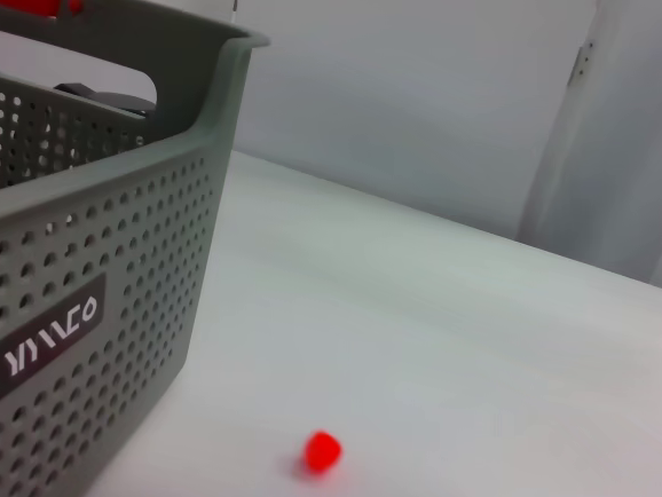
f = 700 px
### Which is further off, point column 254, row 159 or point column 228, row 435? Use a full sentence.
Comparing how far point column 254, row 159 and point column 228, row 435 are from the camera, the farther is point column 254, row 159.

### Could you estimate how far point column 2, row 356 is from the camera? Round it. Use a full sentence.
Point column 2, row 356 appears at a camera distance of 0.20 m.

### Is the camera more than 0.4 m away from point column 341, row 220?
Yep.

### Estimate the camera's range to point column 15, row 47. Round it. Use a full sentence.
The range from the camera to point column 15, row 47 is 0.64 m.

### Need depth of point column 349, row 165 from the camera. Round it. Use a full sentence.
Point column 349, row 165 is at a depth of 0.86 m.

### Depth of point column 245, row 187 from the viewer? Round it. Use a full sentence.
From the lens, point column 245, row 187 is about 0.75 m away.

